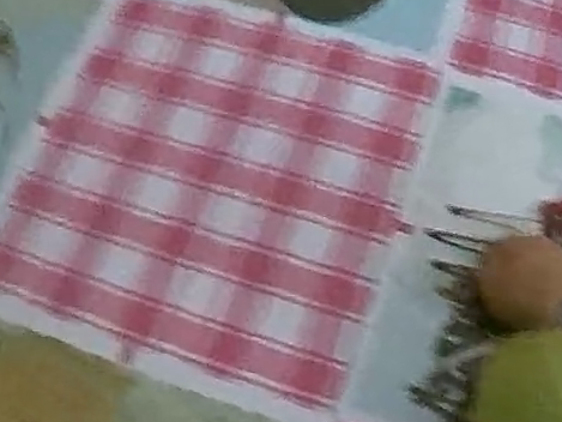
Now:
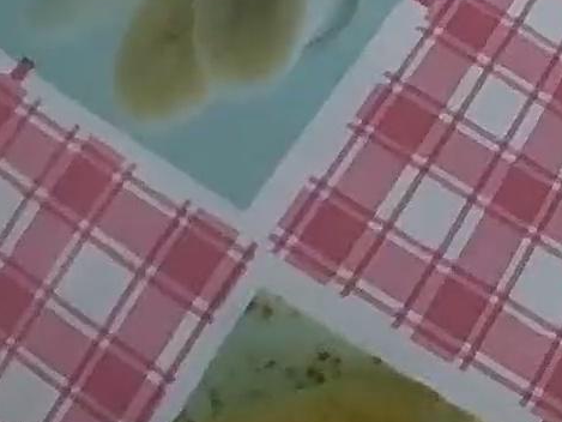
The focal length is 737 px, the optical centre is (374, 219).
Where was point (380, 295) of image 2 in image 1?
[26, 293]
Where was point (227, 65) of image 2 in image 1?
out of view
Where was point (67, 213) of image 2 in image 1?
out of view
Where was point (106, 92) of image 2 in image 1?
out of view
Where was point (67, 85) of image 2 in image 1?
out of view
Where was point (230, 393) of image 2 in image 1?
out of view
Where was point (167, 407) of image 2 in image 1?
out of view
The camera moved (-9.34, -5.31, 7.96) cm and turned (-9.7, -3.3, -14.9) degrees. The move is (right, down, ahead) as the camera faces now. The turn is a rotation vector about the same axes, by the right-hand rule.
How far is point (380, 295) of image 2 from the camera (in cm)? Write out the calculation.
Same point in image 1: (26, 293)
Lens distortion: too large to triangulate
Estimated depth ~ 13.2 cm
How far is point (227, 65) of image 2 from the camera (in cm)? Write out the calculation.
Same point in image 1: out of view, so can't triangulate
Estimated depth ~ 14.0 cm
